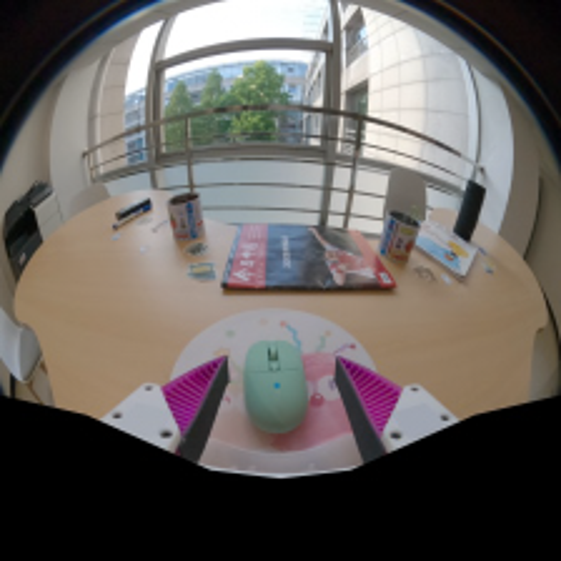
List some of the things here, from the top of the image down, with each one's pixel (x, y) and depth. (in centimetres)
1. white chair: [404, 191]; 114.9 cm
2. printed tin can: [186, 219]; 39.7 cm
3. printed tin can: [399, 234]; 36.1 cm
4. magazine: [437, 241]; 46.8 cm
5. magazine: [261, 256]; 37.8 cm
6. green computer mouse: [274, 376]; 18.1 cm
7. round pink mouse pad: [324, 444]; 15.5 cm

